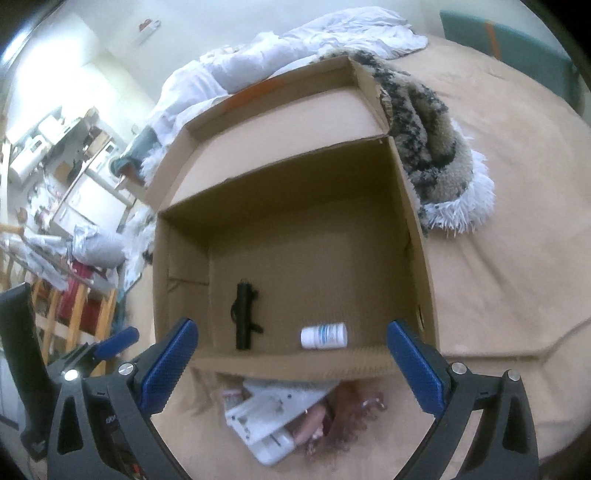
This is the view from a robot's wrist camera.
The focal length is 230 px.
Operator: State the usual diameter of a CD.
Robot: 12 centimetres
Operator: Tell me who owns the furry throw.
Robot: I can't tell who owns it from a photo.
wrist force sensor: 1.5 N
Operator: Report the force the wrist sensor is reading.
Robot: The wrist sensor reads 1.5 N.
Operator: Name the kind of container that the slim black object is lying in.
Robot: a cardboard box
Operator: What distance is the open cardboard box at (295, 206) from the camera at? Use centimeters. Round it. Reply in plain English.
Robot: 28 centimetres or so.
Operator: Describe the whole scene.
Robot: An open cardboard box sits on a tan, fabric-like surface, with a slim black object and a small white bottle inside it. A fluffy throw and crumpled white fabric lie behind it, and a few items are gathered in front. The gripper's blue-padded fingers reach in from the bottom, and a cluttered room shows on the left.
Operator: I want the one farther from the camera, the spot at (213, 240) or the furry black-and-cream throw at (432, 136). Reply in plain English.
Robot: The spot at (213, 240).
